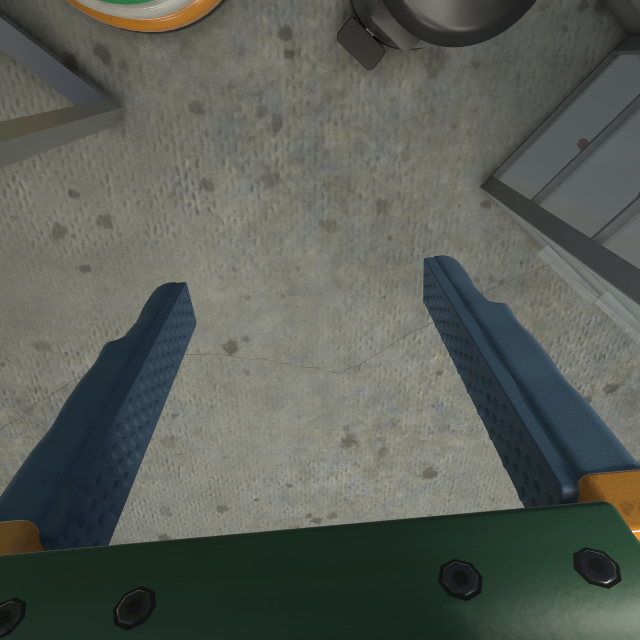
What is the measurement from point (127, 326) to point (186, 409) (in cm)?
30.3

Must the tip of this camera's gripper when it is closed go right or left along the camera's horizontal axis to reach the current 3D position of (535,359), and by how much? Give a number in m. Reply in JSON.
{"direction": "right", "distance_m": 0.052}

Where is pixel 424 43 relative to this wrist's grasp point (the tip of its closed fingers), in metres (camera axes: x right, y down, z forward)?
(0.160, -0.401, 0.543)

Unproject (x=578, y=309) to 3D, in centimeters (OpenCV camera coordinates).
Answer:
(68.7, -2.8, 127.2)

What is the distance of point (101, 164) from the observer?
3.475ft

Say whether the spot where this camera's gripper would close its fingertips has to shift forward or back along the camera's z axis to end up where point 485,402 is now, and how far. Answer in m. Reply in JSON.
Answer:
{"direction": "back", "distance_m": 0.060}

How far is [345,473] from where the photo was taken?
5.047 feet

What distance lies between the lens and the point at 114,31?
940 mm

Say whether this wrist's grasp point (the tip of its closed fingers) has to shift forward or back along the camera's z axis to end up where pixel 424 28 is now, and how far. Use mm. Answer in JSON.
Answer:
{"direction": "forward", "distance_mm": 468}

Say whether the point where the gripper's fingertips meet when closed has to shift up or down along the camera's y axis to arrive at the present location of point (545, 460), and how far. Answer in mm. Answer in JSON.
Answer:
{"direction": "down", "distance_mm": 34}

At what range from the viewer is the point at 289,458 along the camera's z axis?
4.920 ft

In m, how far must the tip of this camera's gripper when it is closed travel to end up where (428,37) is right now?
0.62

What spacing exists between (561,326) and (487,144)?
1.796ft

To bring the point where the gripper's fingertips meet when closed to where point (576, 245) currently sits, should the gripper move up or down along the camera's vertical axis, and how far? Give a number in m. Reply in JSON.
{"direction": "up", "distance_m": 0.103}

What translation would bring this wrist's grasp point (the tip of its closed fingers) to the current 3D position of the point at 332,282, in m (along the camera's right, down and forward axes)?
(0.036, -0.085, 1.045)

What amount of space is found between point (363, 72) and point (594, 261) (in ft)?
1.99

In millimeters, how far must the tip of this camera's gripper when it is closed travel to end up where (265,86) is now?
959

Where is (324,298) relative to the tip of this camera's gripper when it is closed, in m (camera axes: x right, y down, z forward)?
(0.016, -0.045, 1.067)

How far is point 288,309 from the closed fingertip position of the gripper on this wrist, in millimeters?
1082

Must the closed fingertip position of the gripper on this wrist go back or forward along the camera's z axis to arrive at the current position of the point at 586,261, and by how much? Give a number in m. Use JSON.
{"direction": "forward", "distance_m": 0.525}
